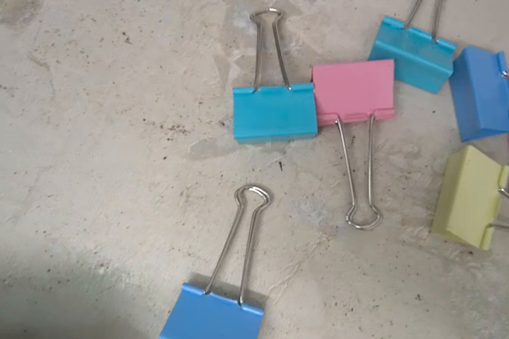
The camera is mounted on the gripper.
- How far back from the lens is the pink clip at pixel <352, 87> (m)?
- approximately 0.221 m
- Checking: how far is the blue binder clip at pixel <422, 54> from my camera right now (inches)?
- approximately 8.9 in
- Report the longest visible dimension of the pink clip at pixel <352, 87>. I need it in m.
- approximately 0.049 m
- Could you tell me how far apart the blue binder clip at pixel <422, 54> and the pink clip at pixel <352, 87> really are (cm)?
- approximately 5.1 cm
